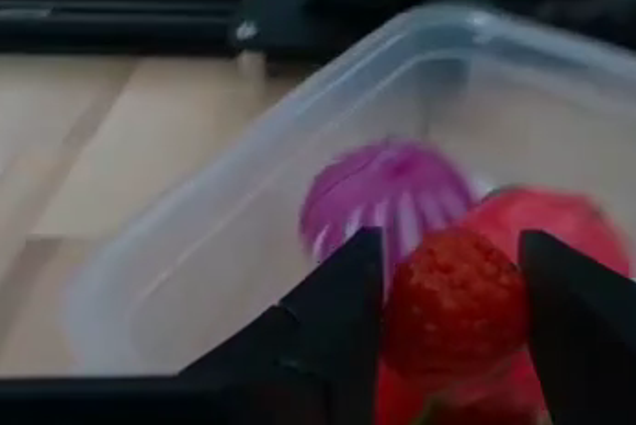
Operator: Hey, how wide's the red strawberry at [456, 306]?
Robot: About 2.5 centimetres.
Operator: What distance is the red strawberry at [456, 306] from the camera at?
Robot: About 9.2 centimetres.
